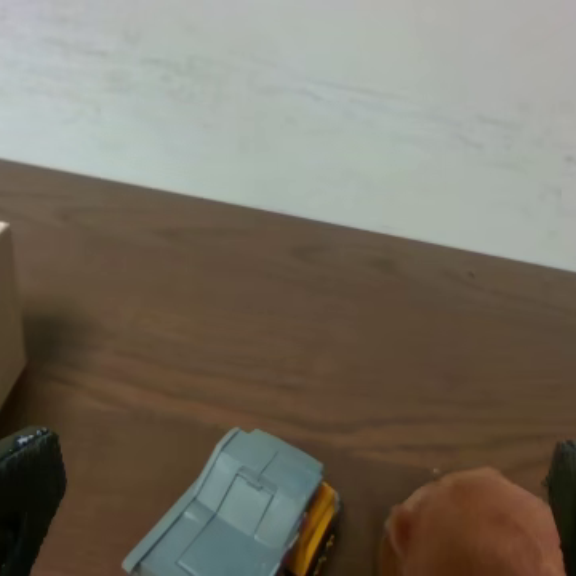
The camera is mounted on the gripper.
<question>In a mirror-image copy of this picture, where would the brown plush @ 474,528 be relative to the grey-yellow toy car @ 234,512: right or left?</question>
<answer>Left</answer>
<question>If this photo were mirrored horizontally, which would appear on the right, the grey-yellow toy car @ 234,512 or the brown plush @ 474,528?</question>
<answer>The grey-yellow toy car</answer>
